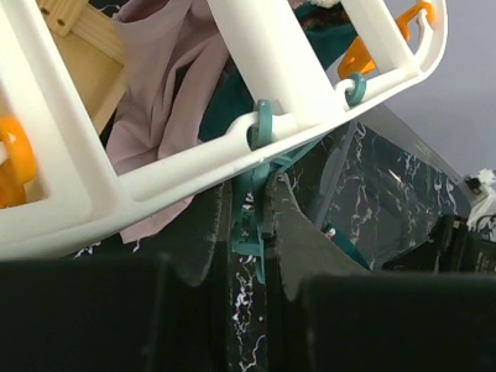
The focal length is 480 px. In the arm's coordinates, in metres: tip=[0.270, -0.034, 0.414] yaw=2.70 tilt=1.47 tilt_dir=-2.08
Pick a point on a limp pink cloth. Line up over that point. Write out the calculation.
Limp pink cloth: at (175, 47)
Going straight down, the gripper lands at: (251, 185)
Offset right in the picture ≈ 0.058 m (measured in the arm's xy plane; from this camera angle, the point appears left of the landing spot)
Offset up in the picture ≈ 0.261 m
Picture right, in the arm's axes = (cos(yaw), sin(yaw)) = (cos(2.70), sin(2.70)) = (-0.904, 0.427)
Picture up, in the arm's axes = (-sin(yaw), cos(yaw)) = (-0.427, -0.904)
Move = offset right × picture right + offset up × picture up = 0.058 × (-0.904, 0.427) + 0.261 × (-0.427, -0.904) = (-0.164, -0.211) m
Target = tip + move = (0.270, -0.034) + (-0.164, -0.211) = (0.106, -0.245) m
Distance to move = √((-0.164)² + (-0.211)²) = 0.267 m
Lined up to begin with (within 0.02 m)? 0.267 ≥ 0.02, so no
